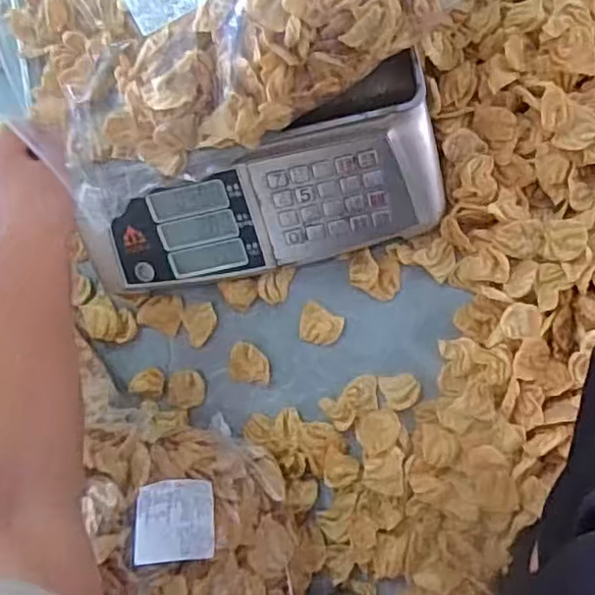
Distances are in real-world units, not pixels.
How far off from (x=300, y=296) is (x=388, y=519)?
223mm

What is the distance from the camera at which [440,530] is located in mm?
592

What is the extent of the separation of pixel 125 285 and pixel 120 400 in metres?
0.112

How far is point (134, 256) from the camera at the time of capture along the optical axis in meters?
0.616

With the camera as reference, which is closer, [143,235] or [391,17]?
[391,17]

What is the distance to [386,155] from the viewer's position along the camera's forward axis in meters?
0.548

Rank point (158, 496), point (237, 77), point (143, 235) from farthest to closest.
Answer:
1. point (143, 235)
2. point (158, 496)
3. point (237, 77)

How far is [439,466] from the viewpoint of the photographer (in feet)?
1.891

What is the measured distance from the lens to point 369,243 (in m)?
0.600

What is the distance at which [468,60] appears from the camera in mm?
567

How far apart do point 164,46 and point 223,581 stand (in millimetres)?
429

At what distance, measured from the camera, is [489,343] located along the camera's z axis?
0.583 m

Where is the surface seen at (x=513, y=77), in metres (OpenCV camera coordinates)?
(0.197, -0.200, 0.538)

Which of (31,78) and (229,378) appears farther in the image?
(229,378)

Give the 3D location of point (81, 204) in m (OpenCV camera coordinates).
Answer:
(-0.192, -0.085, 0.579)

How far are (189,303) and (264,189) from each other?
0.153 meters

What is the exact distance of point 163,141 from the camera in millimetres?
507

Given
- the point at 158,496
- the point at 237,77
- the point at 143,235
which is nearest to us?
the point at 237,77

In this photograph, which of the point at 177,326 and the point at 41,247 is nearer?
the point at 41,247

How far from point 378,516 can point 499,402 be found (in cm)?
15.7

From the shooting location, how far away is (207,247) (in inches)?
24.10

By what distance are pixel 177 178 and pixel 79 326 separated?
21.1cm

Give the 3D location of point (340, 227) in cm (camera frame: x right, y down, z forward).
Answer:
(4.1, -6.7, 58.3)
